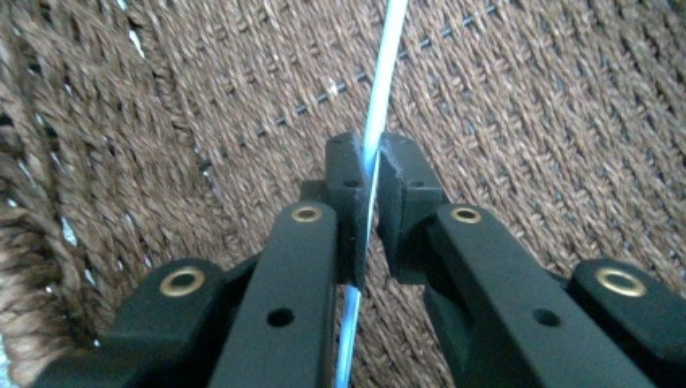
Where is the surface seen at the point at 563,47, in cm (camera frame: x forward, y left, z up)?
(17.0, -10.8, 7.1)

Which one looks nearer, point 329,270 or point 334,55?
point 329,270

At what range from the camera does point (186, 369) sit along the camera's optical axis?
5.2 cm

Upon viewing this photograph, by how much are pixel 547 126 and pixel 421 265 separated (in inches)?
4.88

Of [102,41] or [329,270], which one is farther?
[102,41]

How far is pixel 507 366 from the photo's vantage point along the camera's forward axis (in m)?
0.052

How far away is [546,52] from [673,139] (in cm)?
7.6

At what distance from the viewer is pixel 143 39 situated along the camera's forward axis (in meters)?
0.166

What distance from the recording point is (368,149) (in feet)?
0.371

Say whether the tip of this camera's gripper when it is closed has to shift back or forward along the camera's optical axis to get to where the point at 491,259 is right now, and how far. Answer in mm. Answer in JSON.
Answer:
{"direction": "back", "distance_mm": 41}

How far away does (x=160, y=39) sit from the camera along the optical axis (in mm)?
168

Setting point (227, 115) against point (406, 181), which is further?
point (227, 115)

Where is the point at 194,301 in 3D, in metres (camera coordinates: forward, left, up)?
(0.059, 0.025, -0.018)

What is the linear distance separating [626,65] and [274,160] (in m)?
0.178

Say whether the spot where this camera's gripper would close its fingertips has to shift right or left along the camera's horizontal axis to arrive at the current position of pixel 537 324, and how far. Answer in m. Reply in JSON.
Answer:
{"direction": "right", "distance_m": 0.025}

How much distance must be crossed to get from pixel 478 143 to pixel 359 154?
0.289 feet

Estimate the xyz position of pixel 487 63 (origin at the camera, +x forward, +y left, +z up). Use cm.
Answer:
(16.9, -7.0, 6.3)

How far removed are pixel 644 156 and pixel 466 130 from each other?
0.291ft

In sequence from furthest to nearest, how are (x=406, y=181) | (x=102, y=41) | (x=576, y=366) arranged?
1. (x=102, y=41)
2. (x=406, y=181)
3. (x=576, y=366)

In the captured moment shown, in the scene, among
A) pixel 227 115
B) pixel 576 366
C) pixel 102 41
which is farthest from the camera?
pixel 227 115

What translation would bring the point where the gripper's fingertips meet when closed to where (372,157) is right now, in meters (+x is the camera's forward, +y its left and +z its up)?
(0.006, -0.005, 0.007)

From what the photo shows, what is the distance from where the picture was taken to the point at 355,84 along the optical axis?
0.554ft

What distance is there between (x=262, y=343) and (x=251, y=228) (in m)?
0.124

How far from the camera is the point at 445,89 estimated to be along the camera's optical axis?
169mm

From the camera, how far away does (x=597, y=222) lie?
0.171 meters

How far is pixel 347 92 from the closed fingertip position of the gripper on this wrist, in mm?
77

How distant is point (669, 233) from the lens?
17.1 centimetres
